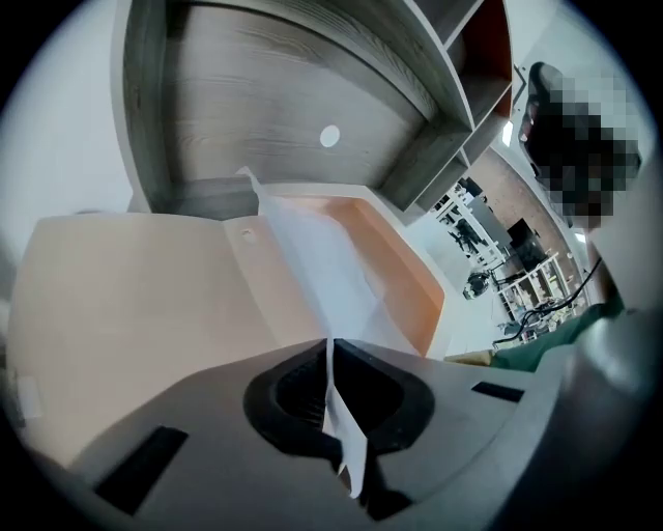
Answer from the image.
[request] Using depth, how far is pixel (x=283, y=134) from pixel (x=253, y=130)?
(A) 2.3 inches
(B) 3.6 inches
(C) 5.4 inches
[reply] A
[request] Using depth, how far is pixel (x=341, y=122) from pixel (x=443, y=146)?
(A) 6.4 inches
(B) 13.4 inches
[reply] B
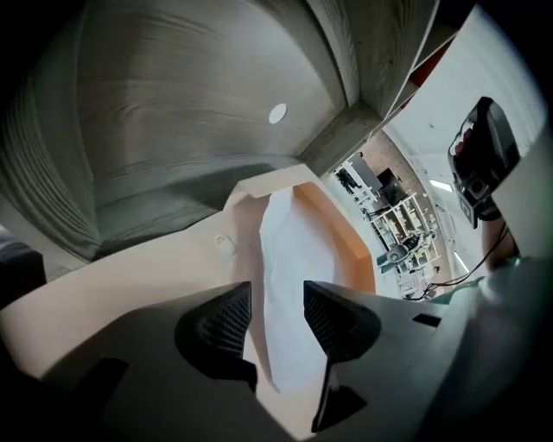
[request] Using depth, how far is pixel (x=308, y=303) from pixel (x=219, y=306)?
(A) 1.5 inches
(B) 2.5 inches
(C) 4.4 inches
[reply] B
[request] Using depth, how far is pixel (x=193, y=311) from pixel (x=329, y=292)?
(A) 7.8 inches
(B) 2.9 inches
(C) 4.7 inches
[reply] B
